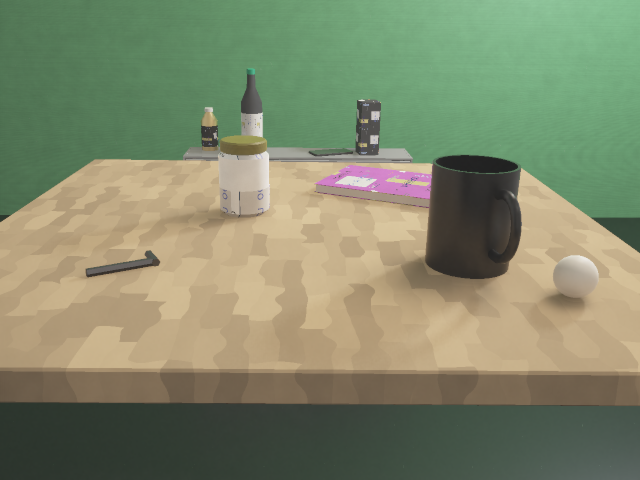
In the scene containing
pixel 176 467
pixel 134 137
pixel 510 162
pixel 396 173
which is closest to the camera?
pixel 510 162

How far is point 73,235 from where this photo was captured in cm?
73.1

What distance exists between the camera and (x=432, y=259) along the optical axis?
649mm

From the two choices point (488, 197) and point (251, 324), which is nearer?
point (251, 324)

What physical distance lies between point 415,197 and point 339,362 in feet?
1.43

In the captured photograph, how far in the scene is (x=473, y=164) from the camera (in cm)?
67.4

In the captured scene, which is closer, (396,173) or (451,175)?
(451,175)

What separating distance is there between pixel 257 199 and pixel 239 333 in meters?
0.31

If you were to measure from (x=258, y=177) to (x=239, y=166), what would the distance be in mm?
28

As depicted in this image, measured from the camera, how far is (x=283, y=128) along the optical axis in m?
3.13

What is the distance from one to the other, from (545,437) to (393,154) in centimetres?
114.8

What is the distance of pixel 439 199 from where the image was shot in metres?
0.62

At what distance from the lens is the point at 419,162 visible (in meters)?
3.22

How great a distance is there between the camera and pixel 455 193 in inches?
23.92

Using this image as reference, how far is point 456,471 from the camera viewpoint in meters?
1.45

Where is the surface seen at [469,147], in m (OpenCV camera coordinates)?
(0.764, -0.473, 3.202)

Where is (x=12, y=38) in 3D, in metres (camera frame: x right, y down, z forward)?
(-1.443, -0.945, 2.941)

